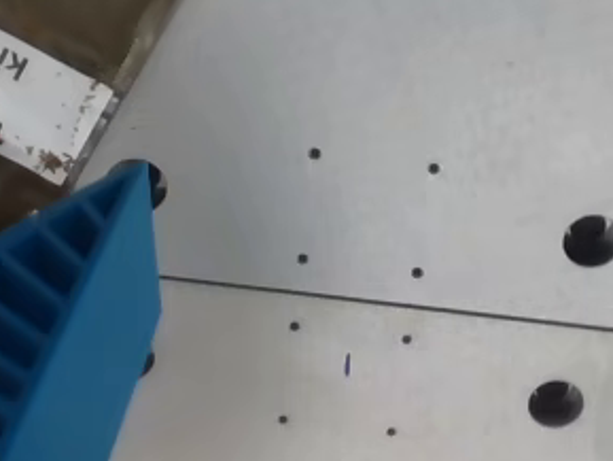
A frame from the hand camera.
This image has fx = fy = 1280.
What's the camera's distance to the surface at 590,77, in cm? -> 36.5
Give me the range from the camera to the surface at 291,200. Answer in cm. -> 39.1
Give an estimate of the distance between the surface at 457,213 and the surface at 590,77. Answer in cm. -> 5.8
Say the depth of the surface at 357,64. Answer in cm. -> 36.9
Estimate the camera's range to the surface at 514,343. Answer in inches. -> 16.0
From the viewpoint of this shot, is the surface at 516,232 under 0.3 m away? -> No
